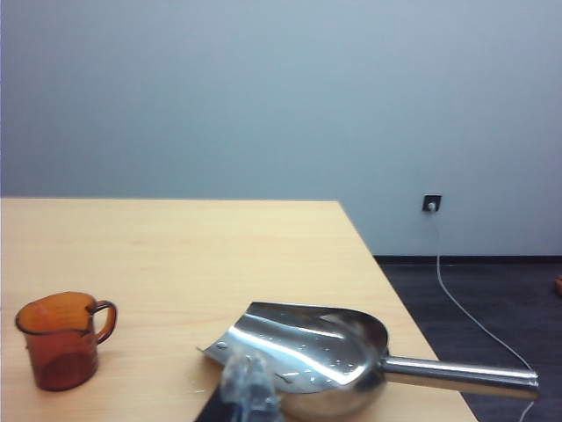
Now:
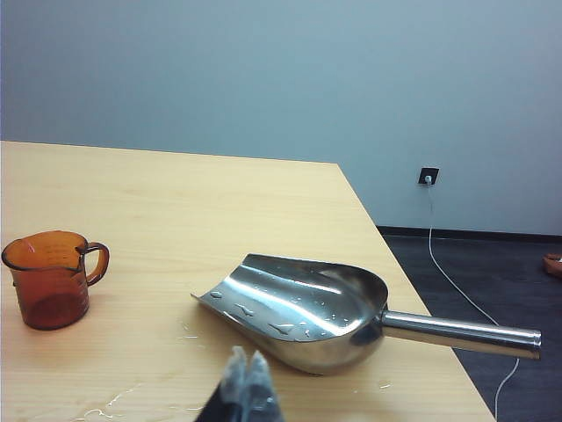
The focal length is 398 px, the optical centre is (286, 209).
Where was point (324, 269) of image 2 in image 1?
[326, 314]
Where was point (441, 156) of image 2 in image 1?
[441, 184]
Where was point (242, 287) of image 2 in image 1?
[247, 336]
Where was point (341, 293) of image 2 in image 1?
[344, 337]
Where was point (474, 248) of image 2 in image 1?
[484, 273]
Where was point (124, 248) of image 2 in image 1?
[130, 302]
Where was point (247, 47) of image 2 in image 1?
[245, 92]
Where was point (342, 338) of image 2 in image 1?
[345, 386]
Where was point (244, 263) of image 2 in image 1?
[248, 311]
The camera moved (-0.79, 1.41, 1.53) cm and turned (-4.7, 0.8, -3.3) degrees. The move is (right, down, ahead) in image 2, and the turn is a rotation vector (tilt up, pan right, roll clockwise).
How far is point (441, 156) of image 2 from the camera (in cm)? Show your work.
Same point in image 1: (441, 184)
Lens distortion: small
Without the rotation = (441, 184) rotated by (4.7, -0.8, 3.3) degrees = (438, 160)
Parallax in y = 160 − 156 = 4 px, too small to triangulate
Estimated depth ≈ 203.0 cm
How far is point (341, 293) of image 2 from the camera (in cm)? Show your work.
Same point in image 1: (344, 337)
Lens distortion: small
Without the rotation = (344, 337) rotated by (4.7, -0.8, 3.3) degrees = (331, 305)
Parallax in y = 305 − 293 = 12 px
Pixels from centre = 305 − 209 = 96 px
Depth = (focal length × move down − pixels from centre × move ahead) ÷ parallax = (398 × 1.41 − 96 × 1.53) ÷ 12 = (561.18 − 146.88) ÷ 12 = 414.3 ÷ 12 = 34.5 cm
